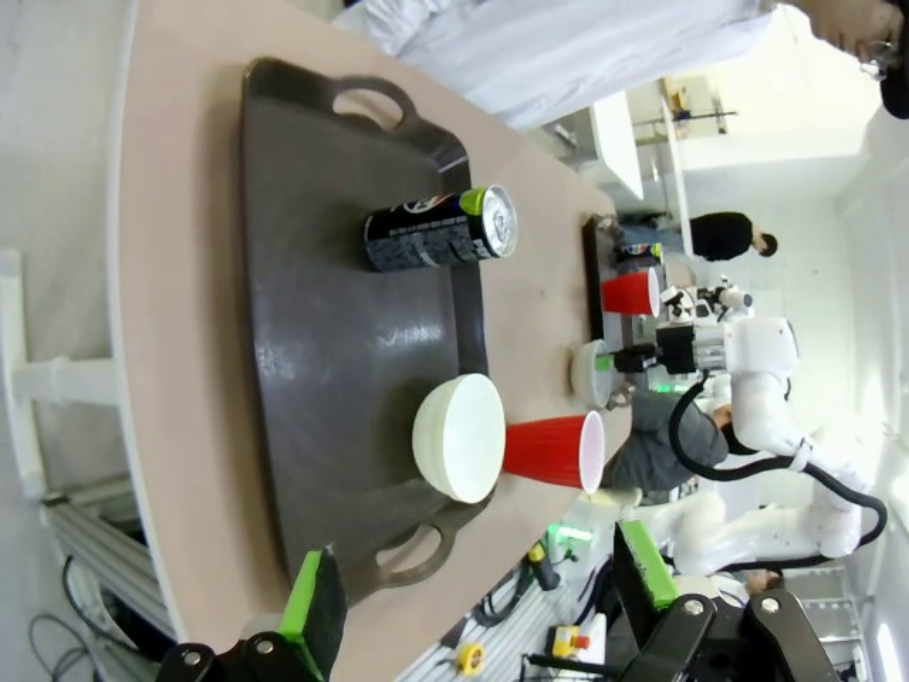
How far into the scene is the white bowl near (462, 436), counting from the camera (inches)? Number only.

16.8

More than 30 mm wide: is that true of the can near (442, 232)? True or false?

true

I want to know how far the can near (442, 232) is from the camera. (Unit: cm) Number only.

36.2

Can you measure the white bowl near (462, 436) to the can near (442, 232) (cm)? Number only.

17.0

